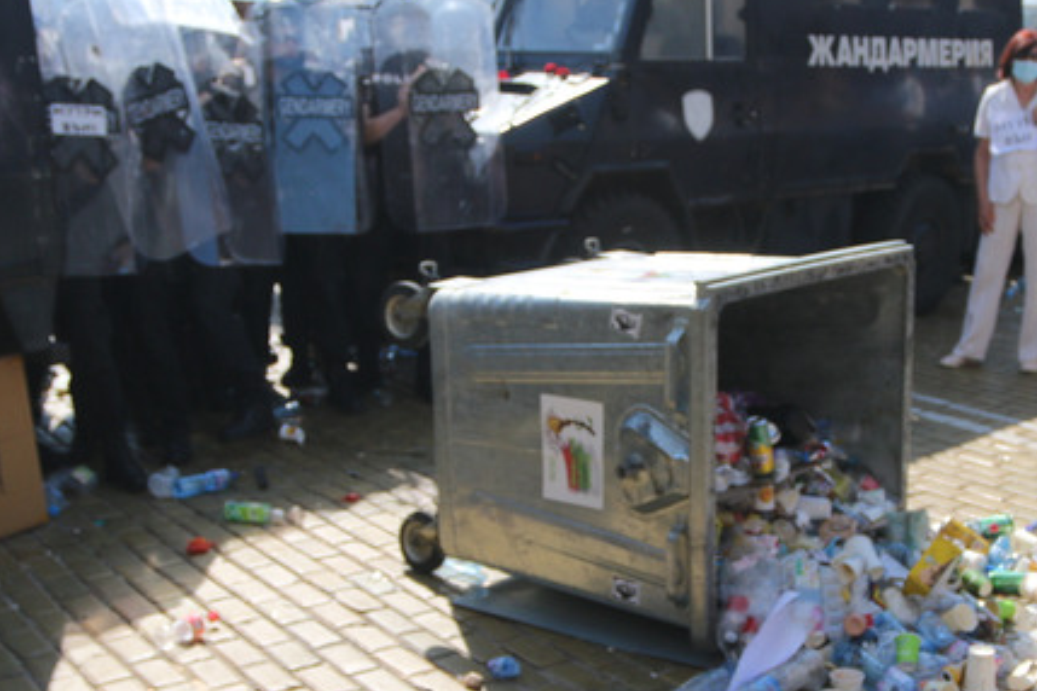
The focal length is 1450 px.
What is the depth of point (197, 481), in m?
6.676
